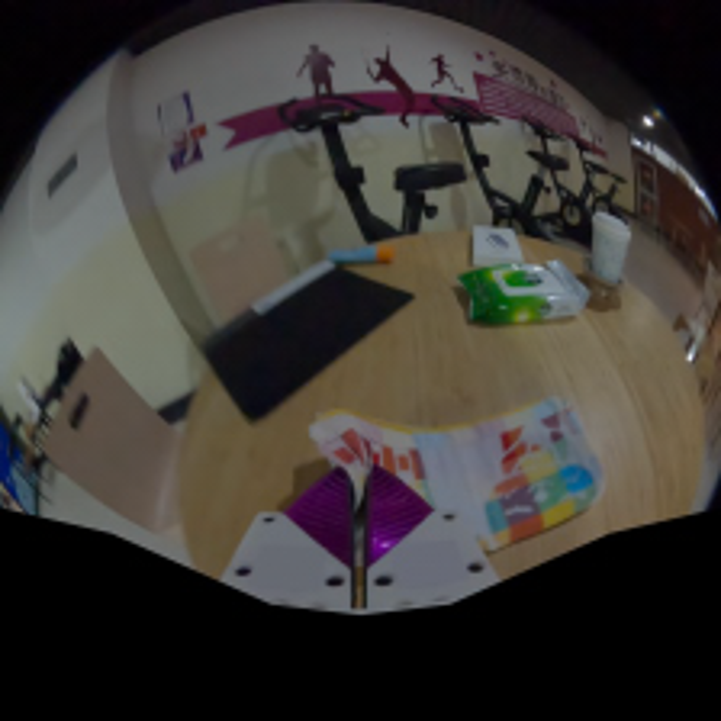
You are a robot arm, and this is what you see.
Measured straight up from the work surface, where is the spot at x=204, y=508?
About 0 millimetres.

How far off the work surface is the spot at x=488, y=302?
About 27 millimetres.

